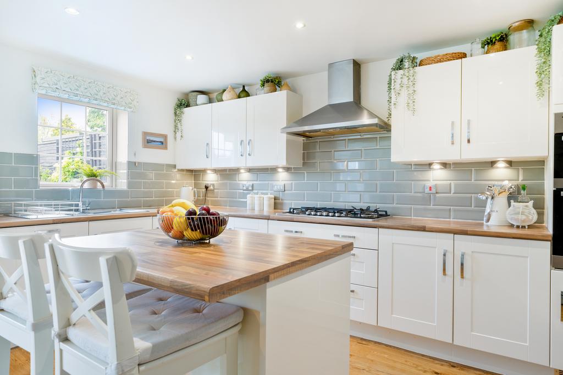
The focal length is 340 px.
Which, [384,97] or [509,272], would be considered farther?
[384,97]

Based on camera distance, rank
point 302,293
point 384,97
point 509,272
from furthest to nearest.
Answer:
point 384,97 → point 509,272 → point 302,293

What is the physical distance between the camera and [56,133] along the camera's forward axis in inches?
134

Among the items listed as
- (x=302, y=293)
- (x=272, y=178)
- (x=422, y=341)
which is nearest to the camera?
(x=302, y=293)

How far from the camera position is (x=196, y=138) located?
424 centimetres

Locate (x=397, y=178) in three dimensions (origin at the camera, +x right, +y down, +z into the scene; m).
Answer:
(1.07, -0.08, 3.15)

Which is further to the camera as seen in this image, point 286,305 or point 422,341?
point 422,341

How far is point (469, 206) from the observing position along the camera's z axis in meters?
2.82

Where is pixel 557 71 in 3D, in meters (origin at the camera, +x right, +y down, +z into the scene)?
(1.70, -0.72, 2.10)

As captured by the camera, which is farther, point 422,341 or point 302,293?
point 422,341

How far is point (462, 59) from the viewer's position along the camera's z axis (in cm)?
256

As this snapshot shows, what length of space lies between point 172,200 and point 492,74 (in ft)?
11.9

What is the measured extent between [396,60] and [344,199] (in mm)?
1369

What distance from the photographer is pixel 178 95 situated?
175 inches

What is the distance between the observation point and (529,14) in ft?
7.53

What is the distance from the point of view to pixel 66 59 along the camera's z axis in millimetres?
3256

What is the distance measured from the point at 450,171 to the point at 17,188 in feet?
12.4

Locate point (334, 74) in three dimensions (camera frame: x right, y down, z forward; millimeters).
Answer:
(510, -1095, 3309)

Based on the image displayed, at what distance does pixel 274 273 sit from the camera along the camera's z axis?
43.8 inches

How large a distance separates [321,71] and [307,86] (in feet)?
0.72

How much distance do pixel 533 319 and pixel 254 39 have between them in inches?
110

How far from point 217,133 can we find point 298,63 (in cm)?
130

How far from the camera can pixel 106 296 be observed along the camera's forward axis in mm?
899
